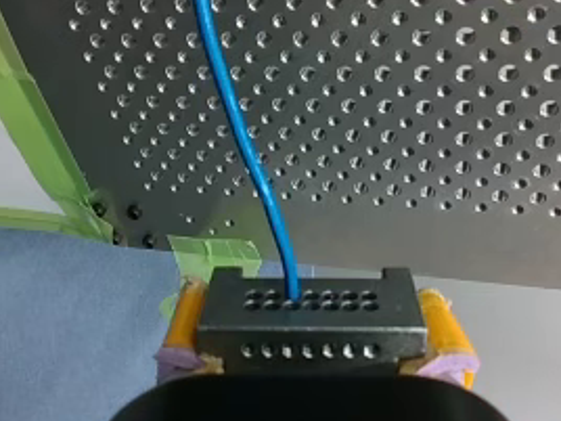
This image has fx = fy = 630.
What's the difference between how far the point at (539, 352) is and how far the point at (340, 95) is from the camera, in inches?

13.4

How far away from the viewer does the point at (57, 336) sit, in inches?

25.2

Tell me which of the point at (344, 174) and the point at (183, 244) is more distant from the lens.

point at (183, 244)

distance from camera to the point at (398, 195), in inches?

14.7

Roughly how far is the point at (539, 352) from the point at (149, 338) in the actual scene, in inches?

16.2

